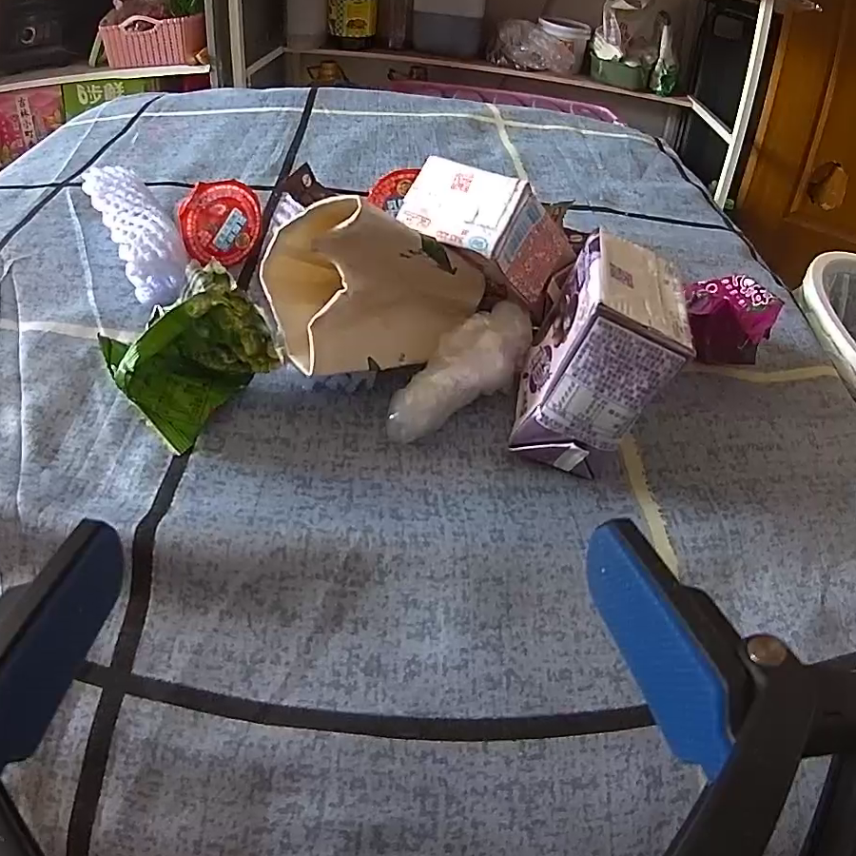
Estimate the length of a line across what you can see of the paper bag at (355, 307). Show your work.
Real size ~ 6.2 cm
Endpoints: (318, 375), (401, 224)
Size in pixels = sqrt((401 - 318)**2 + (375 - 224)**2) = 172 px
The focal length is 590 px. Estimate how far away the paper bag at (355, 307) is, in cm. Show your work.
Distance = focal length * real size / size in pixels = 590 * 6.2 / 172 = 21.3 cm
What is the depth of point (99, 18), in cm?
108.0
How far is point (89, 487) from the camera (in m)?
0.192
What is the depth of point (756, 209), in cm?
110.7
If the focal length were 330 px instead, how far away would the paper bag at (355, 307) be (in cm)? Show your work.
Distance = focal length * real size / size in pixels = 330 * 6.2 / 172 = 11.9 cm
